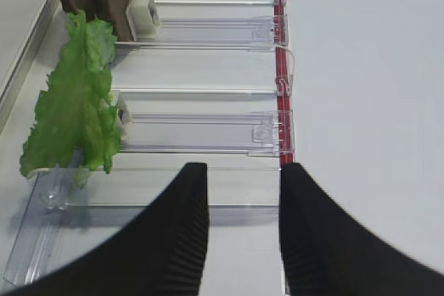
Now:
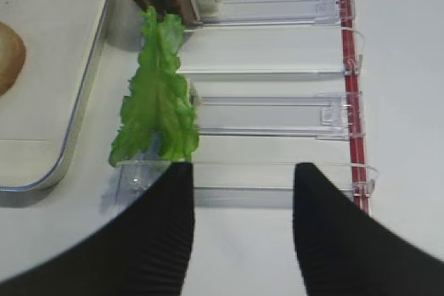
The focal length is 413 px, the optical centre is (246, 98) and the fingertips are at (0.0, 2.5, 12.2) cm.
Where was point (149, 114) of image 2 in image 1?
[71, 125]
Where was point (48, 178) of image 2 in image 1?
out of view
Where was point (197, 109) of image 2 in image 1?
[126, 126]
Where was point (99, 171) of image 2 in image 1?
[11, 191]
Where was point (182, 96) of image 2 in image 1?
[106, 95]
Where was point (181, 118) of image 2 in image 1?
[102, 118]
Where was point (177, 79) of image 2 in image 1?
[101, 76]
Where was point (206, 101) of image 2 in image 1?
[137, 118]
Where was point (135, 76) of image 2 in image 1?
[55, 71]
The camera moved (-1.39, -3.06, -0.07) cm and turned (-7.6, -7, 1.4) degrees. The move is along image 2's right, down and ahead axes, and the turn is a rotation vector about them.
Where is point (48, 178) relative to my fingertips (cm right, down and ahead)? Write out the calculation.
In image 1: out of view, so can't triangulate
Estimated depth ≈ 31.1 cm
Right of the camera ≈ -14.7 cm
Down from the camera ≈ 6.0 cm
From the fingertips = (right, down, depth) - fingertips = (-14.7, 6.0, 31.1) - (0.0, 2.5, 12.2) = (-14.7, 3.5, 18.9) cm
Between the fingers? no
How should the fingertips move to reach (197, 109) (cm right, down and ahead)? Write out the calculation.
In image 1: (126, 126)
Lens distortion: small
Corrected for the turn = (126, 126) rotated by (7.6, 7, -1.4) degrees = (179, 73)
Parallax in y = 73 - 109 = -36 px
Pixels from centre = 73 - 98 = -25 px
Depth = (focal length * move down - pixels from centre * move ahead) / parallax = (413 * (-3.06) - (-25) * (-0.07)) / (-36) = (-1263.78 - 1.75) / (-36) = -1265.53 / (-36) = 35.2 cm
Right of the camera = (x - centre x) * depth / focal length = (197 - 246) * 35.2 / 413 = -4.2 cm
Down from the camera = (y - centre y) * depth / focal length = (109 - 98) * 35.2 / 413 = 0.9 cm
From the fingertips = (right, down, depth) - fingertips = (-4.2, 0.9, 35.2) - (0.0, 2.5, 12.2) = (-4.2, -1.6, 23.0) cm
Between the fingers? no
